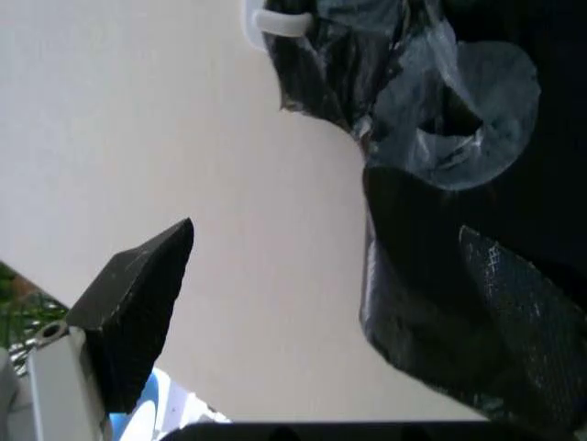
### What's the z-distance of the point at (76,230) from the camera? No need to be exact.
About 422 mm

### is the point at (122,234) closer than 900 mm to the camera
Yes

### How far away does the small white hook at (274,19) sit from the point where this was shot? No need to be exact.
About 124 mm

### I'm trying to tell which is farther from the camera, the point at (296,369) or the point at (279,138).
The point at (296,369)

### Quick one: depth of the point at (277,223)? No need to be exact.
About 253 mm

